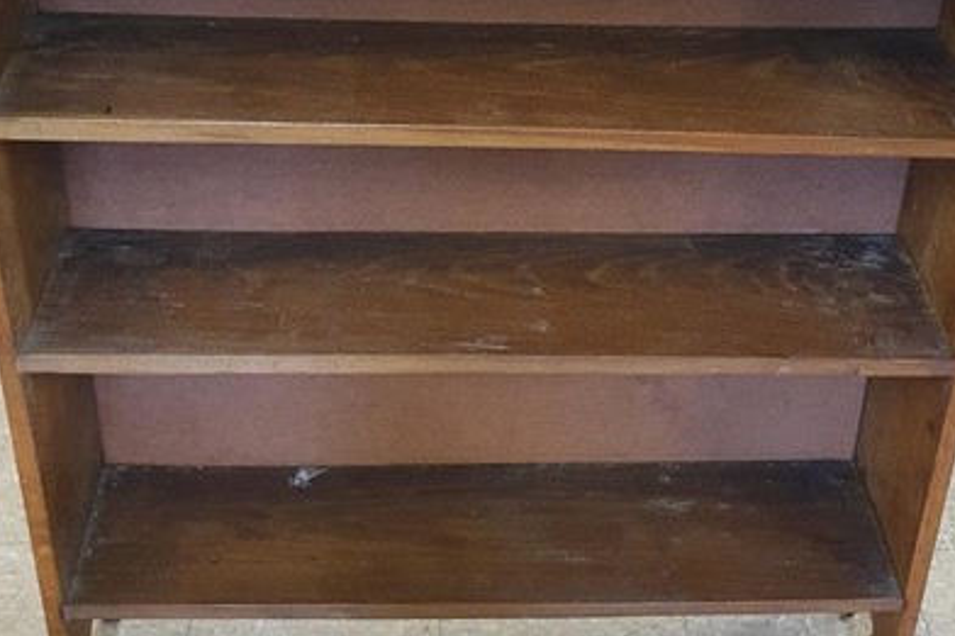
Comparing the wooden bookshelf at pixel column 488, row 108 and the bottom shelf at pixel column 476, row 542, the smaller distance from the camera belongs to the wooden bookshelf.
The estimated length of the bottom shelf at pixel column 476, row 542 is 2.7 feet.
The camera depth at the middle shelf at pixel column 490, row 88 is 6.1 feet.
Straight-line distance, the bottom shelf at pixel column 476, row 542 to the middle shelf at pixel column 490, row 88: 1.8 feet.
